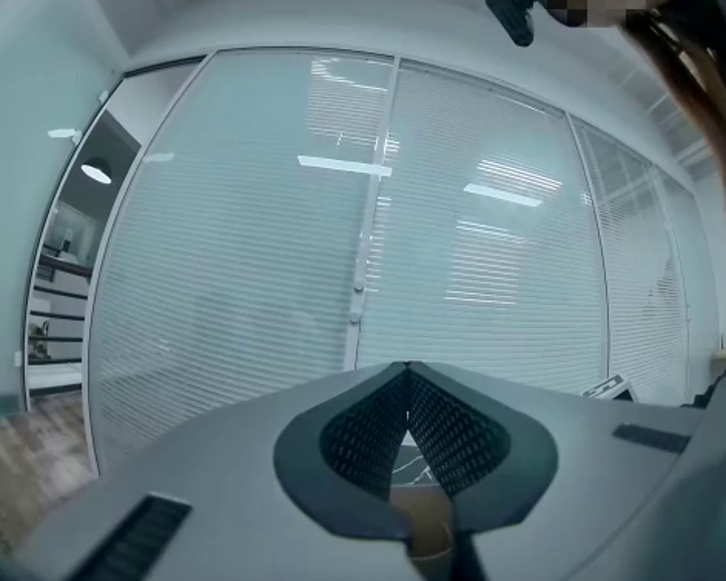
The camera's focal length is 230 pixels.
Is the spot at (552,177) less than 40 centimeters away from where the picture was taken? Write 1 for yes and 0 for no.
0
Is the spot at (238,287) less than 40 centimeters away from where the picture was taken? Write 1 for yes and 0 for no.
0
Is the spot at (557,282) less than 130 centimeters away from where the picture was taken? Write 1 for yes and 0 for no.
1
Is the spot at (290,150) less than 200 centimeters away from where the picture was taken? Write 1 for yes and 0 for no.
1
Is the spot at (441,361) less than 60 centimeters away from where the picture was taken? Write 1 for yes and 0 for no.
0
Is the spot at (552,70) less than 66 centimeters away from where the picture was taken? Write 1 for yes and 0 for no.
0
